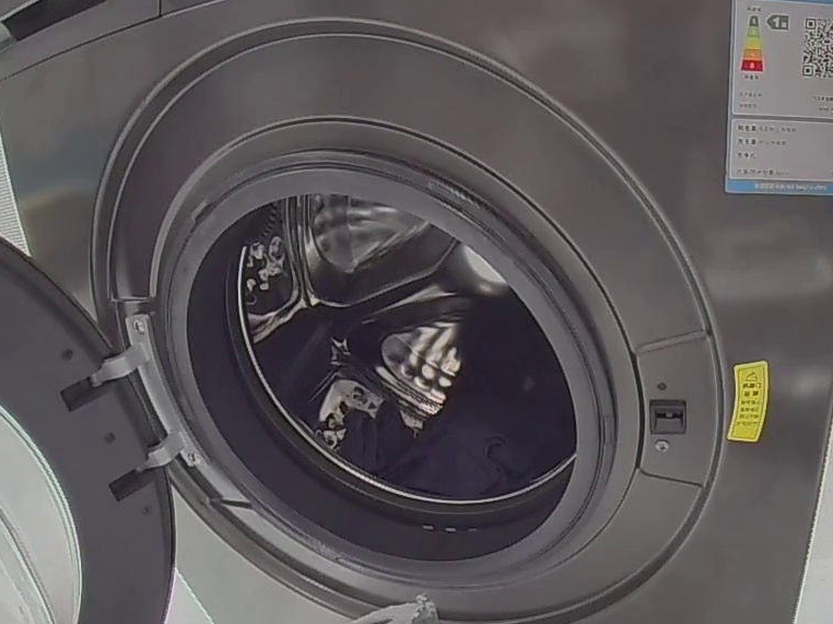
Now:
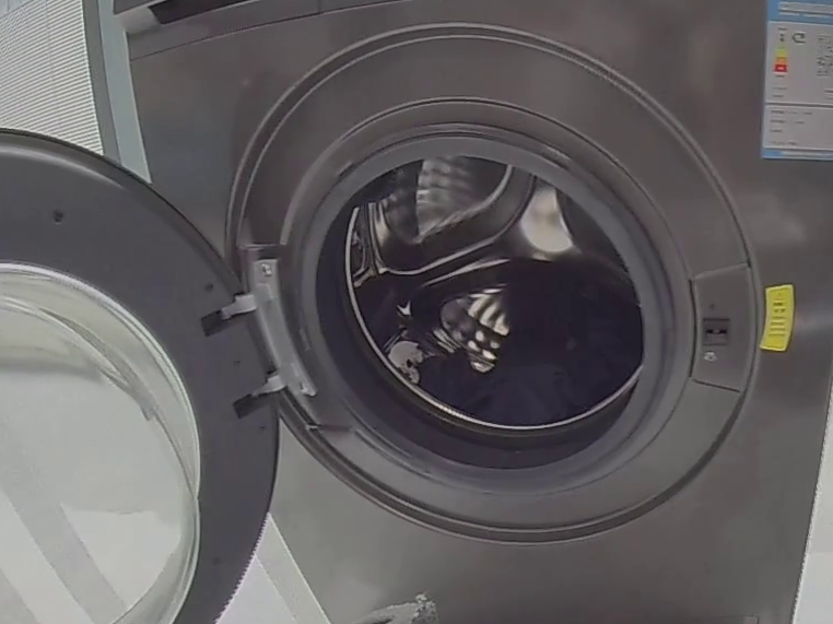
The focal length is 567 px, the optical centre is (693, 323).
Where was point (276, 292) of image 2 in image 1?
[152, 352]
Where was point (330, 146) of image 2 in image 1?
[188, 182]
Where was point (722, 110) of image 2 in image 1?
[669, 127]
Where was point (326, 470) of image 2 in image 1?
[234, 549]
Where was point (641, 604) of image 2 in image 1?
out of view
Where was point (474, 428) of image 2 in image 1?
[400, 503]
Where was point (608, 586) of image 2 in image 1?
out of view
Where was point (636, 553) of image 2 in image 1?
out of view
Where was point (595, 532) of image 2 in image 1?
out of view
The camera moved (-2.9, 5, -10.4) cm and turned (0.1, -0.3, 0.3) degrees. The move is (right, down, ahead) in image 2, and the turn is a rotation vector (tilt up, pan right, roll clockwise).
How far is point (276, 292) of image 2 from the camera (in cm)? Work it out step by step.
In image 1: (152, 352)
Lens distortion: too large to triangulate
Depth by eye ≈ 41.6 cm
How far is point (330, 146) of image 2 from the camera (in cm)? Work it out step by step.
In image 1: (188, 182)
Lens distortion: too large to triangulate
Depth by eye ≈ 37.0 cm
